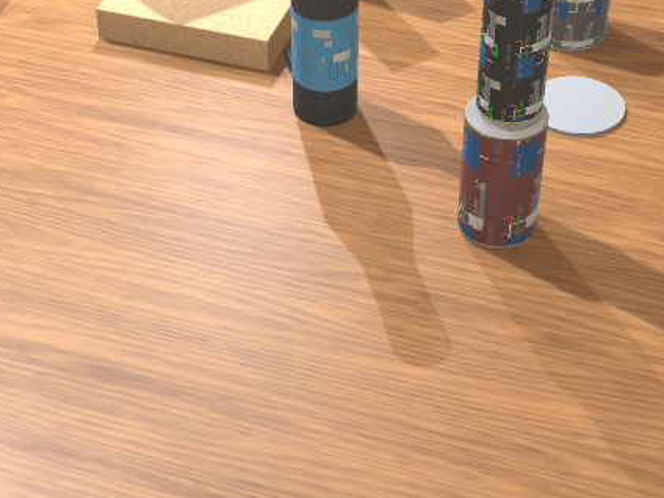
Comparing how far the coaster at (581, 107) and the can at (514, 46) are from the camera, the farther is the coaster.
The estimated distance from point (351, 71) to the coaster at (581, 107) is 0.2 m.
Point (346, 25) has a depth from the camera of 1.3 m.
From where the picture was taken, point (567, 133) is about 1.4 m away.
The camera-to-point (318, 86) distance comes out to 1.4 m.
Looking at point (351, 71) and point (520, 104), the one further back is point (351, 71).
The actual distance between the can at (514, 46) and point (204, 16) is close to 0.4 m.
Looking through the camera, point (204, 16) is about 1.5 m away.
